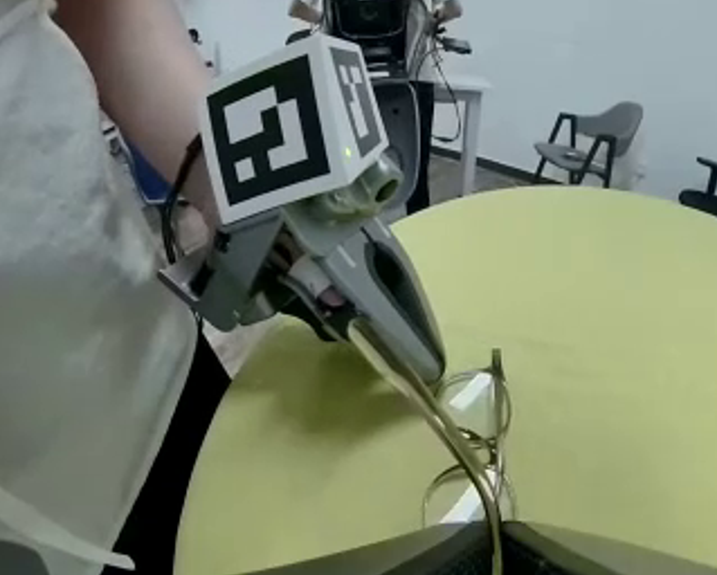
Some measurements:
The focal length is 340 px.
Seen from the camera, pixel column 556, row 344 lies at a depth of 235 millimeters.
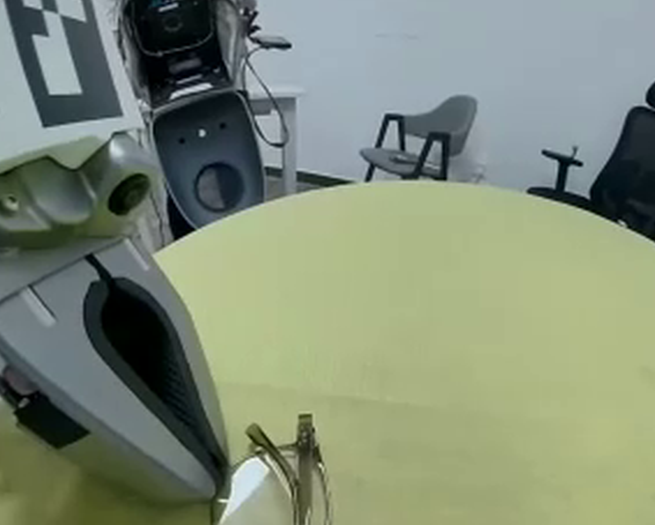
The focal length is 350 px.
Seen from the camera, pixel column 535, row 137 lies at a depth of 1908 millimeters.
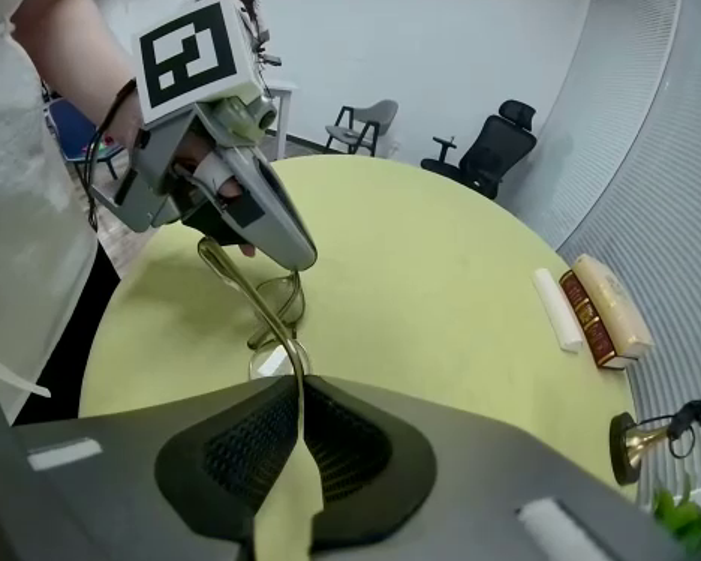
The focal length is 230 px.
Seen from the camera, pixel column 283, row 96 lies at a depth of 1185 millimeters.
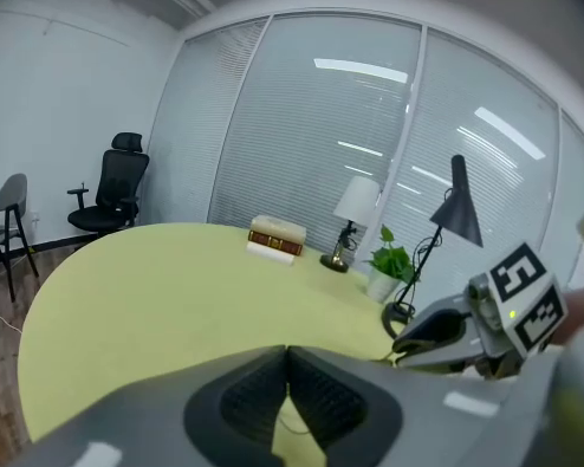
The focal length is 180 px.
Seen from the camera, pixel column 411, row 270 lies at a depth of 491 millimeters.
